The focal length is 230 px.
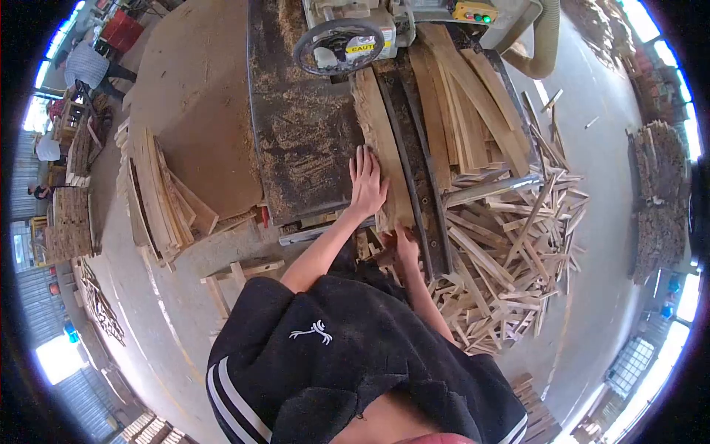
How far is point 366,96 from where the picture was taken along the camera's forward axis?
0.574 metres

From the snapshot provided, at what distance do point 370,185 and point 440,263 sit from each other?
0.993 ft

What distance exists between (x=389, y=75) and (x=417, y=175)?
30.6 cm

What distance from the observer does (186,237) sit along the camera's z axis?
1.876 ft

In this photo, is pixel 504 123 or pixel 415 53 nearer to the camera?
pixel 504 123

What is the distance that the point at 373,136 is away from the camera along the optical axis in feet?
1.926

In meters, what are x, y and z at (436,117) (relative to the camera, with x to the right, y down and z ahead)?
(0.214, -0.269, 0.575)

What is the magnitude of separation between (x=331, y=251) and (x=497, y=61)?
855 millimetres

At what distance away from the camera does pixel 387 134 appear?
1.906 feet

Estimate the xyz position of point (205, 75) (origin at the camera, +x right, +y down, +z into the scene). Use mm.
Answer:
(-597, -529, 600)

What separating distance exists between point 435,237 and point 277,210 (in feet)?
1.474

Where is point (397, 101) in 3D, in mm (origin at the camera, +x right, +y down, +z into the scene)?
(103, -308, 565)

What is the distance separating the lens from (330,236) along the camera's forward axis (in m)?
0.500

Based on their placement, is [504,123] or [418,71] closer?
[504,123]

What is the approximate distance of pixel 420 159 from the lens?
58.6 centimetres

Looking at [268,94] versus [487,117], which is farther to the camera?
[268,94]

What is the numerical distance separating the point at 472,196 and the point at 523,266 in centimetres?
63.9

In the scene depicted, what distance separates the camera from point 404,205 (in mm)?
584

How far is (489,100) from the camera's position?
486mm

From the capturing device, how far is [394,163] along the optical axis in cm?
58.1

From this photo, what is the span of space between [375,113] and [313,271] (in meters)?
0.434
